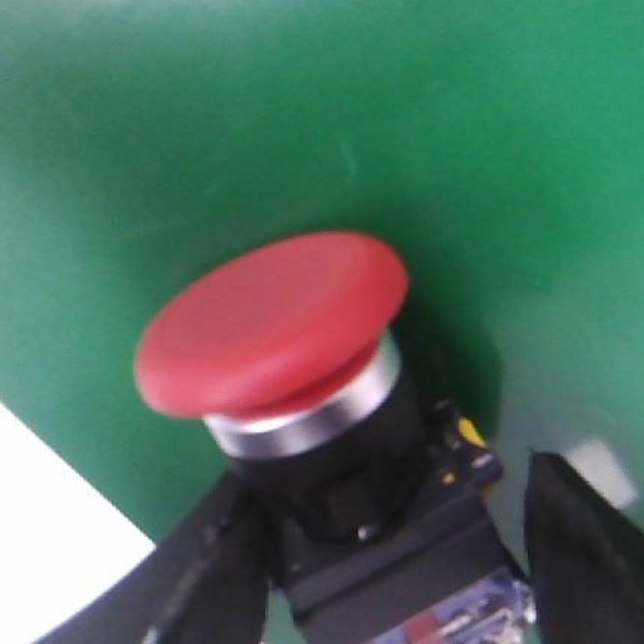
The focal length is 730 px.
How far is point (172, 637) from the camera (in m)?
0.070
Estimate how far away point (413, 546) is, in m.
0.102
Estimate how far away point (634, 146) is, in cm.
12.1
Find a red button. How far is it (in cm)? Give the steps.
Pixel: (281, 325)
Edges: (141, 389), (406, 275)
Size in the image = sqrt((406 - 141)**2 + (389 - 275)**2) = 288 px
Physical size ~ 3.9 cm
Distance = focal length * physical size / size in the image = 730 * 3.9 / 288 = 9.9 cm
